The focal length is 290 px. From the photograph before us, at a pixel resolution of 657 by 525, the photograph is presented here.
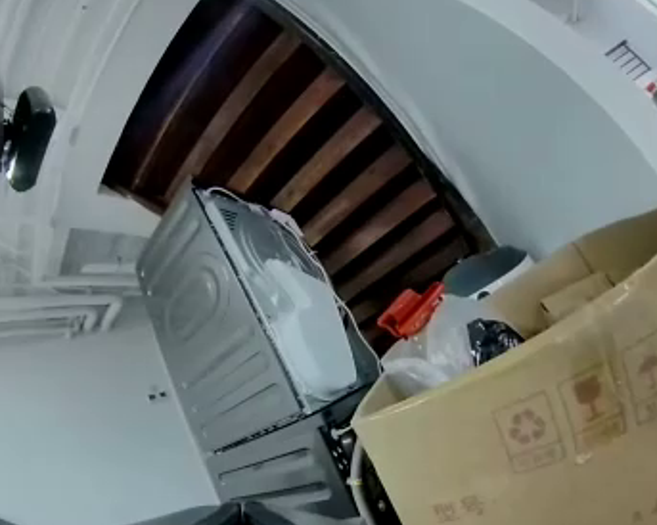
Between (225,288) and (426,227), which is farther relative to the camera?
(426,227)

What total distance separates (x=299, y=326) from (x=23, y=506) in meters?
2.097

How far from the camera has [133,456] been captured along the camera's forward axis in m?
1.487

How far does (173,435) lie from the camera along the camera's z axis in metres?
1.871

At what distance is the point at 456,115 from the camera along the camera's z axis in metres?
1.157

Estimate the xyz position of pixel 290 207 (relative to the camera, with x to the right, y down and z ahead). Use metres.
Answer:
(-0.219, -0.329, 1.788)

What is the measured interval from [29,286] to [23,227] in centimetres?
43.4

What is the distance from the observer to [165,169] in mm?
1548

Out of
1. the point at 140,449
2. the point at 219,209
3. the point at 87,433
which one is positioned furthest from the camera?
the point at 140,449

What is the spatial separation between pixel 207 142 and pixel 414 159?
1.143 meters

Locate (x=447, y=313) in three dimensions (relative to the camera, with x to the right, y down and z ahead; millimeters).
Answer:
(210, 80, 514)

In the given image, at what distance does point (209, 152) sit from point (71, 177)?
735 millimetres

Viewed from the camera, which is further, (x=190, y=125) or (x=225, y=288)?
(x=190, y=125)

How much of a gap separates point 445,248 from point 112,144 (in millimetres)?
2187

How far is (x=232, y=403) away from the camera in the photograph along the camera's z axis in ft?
2.358

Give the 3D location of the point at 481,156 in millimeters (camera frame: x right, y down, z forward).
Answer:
(641, -459, 1247)

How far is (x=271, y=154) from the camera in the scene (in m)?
1.597

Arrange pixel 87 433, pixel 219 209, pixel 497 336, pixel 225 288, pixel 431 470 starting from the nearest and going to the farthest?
1. pixel 431 470
2. pixel 497 336
3. pixel 225 288
4. pixel 219 209
5. pixel 87 433

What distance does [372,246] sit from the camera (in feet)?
6.790

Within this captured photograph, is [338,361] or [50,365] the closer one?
[338,361]

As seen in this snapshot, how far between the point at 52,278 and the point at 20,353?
2.331 ft

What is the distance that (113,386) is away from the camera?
1.757 metres

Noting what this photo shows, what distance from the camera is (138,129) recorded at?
4.614 feet
